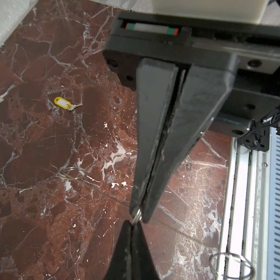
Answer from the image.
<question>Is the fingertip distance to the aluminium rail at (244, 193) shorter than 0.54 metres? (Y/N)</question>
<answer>Y.</answer>
